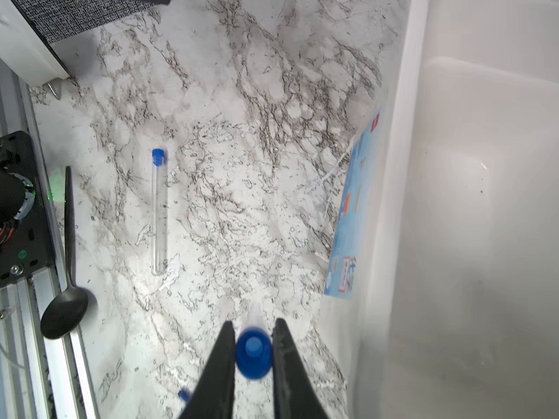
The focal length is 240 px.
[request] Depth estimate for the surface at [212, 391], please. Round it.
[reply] ~6 cm.
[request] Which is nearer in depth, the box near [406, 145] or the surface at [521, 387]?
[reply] The box near [406, 145].
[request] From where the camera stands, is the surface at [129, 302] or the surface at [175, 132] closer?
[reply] The surface at [129, 302].
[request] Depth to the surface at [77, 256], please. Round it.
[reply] ~27 cm.
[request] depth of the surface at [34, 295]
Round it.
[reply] ~26 cm.
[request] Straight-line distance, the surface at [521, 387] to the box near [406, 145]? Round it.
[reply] ~26 cm.
